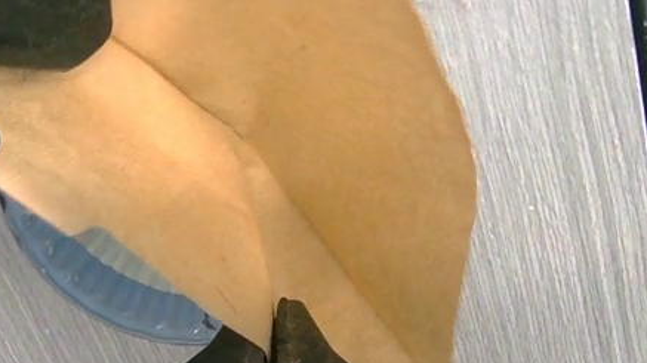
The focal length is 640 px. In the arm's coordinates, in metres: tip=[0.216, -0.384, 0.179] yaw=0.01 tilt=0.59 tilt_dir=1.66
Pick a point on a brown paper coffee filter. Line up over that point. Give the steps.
Brown paper coffee filter: pixel (270, 224)
Spot straight below the gripper: (295, 172)
Gap right in the picture: about 0.001 m
Gap up in the picture: about 0.020 m, after correcting for the viewing angle (in raw pixels, the point is below the landing spot)
Picture right, in the arm's axes = (cos(yaw), sin(yaw)) = (cos(0.01), sin(0.01)) = (1.000, 0.010)
Picture up, in the arm's axes = (-sin(yaw), cos(yaw)) = (-0.010, 1.000)
Move = gap right * picture right + gap up * picture up = 0.001 * (1.000, 0.010) + 0.020 * (-0.010, 1.000) = (0.001, 0.020) m
Goal = tip + move = (0.216, -0.384) + (0.001, 0.020) = (0.217, -0.364) m
Distance to move = sqrt(0.001^2 + 0.020^2) = 0.02002 m
Lined up already (within 0.02 m)? 0.02002 >= 0.02, so no
